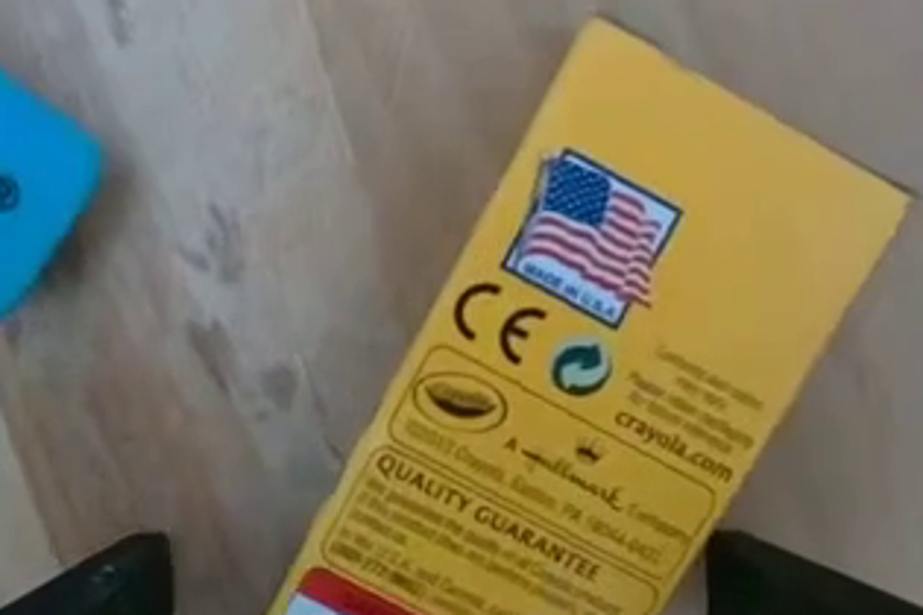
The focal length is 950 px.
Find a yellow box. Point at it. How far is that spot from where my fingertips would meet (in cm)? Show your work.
Where the fingertips would meet: pixel (430, 565), depth ≈ 11.0 cm
Yellow box: pixel (681, 232), depth ≈ 9.4 cm
Forward = object depth − fingertip depth = 9.4 − 11.0 = -1.6 cm
Right of the fingertips ≈ 2.4 cm
Down from the fingertips ≈ -3.6 cm
Distance = √(forward² + right² + down²) = √((-1.6)² + 2.4² + (-3.6)²) = 4.6 cm
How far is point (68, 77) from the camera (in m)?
0.097
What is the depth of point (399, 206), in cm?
10.0
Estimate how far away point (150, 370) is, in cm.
10.2
